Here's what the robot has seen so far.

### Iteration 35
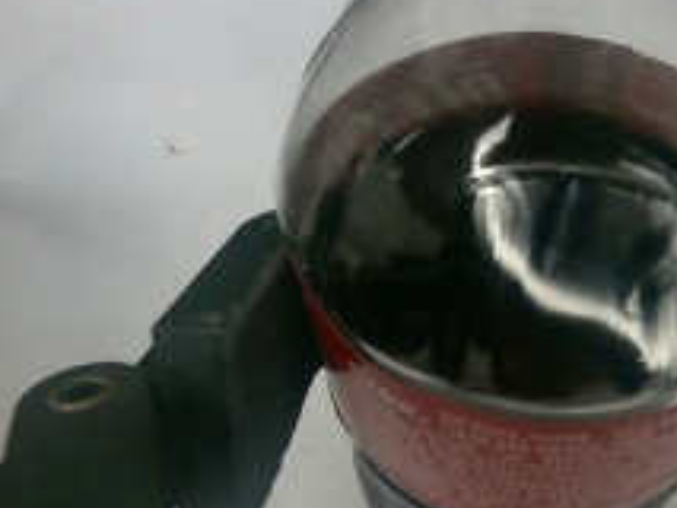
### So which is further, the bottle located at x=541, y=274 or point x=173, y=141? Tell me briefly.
Probably point x=173, y=141.


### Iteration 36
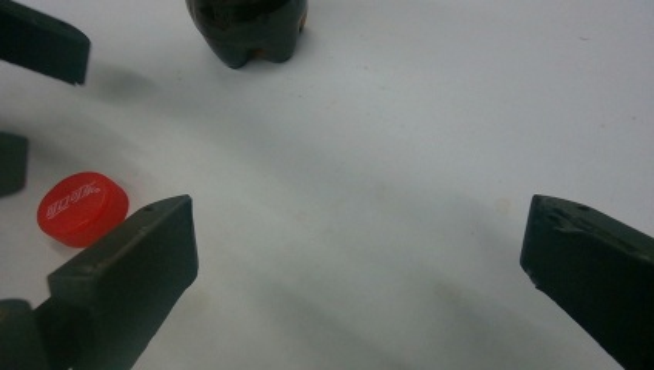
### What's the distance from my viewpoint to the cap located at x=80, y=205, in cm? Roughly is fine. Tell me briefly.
About 13 cm from the camera.

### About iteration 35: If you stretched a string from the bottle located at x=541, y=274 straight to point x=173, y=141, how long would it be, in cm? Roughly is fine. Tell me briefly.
Looks like 24 cm.

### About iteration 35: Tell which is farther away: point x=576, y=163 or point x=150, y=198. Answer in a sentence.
Point x=150, y=198 sits farther back.

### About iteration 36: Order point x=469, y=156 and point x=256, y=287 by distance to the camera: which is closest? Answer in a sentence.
I'd say point x=256, y=287.

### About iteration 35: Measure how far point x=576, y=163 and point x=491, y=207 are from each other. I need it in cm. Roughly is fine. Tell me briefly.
roughly 1 cm

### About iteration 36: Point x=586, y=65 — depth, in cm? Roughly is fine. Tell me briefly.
About 17 cm.

